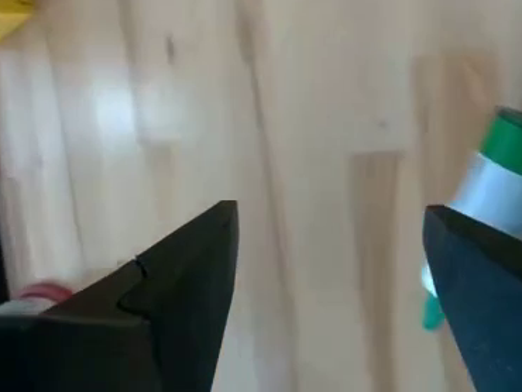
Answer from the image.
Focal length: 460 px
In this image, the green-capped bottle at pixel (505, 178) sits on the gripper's right.
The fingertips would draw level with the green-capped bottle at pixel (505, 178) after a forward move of 8.4 centimetres.
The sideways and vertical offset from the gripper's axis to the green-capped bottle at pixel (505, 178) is 8.3 centimetres right and 2.7 centimetres down.
